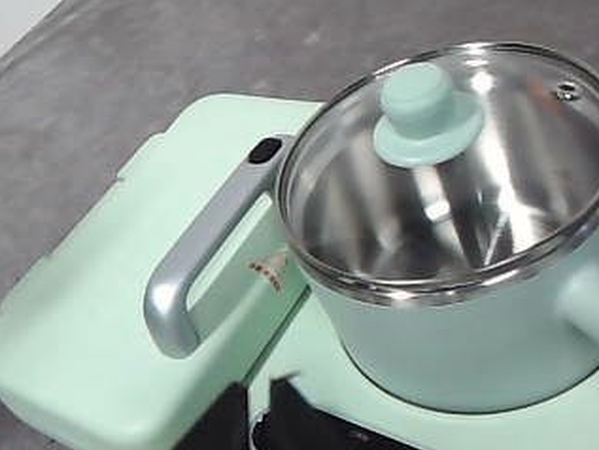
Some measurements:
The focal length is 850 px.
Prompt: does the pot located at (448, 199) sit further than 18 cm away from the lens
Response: yes

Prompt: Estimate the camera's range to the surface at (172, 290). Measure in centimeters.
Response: approximately 42.3 cm

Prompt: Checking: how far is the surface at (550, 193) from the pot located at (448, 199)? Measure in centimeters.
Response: approximately 4.2 cm

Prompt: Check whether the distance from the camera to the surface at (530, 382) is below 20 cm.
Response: no

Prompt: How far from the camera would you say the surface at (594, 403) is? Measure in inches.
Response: approximately 15.0 in

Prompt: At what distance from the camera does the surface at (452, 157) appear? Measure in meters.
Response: approximately 0.365 m

